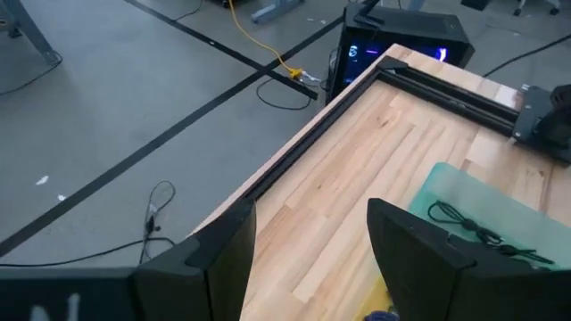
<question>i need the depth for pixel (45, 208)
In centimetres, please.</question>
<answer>137.5 cm</answer>
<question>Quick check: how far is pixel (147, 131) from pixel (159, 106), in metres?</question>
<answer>0.227 m</answer>
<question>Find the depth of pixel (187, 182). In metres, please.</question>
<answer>1.497 m</answer>
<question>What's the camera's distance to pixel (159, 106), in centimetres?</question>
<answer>185.3 cm</answer>
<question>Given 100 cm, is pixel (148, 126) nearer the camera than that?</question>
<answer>no</answer>
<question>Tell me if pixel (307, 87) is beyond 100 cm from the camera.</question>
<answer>yes</answer>
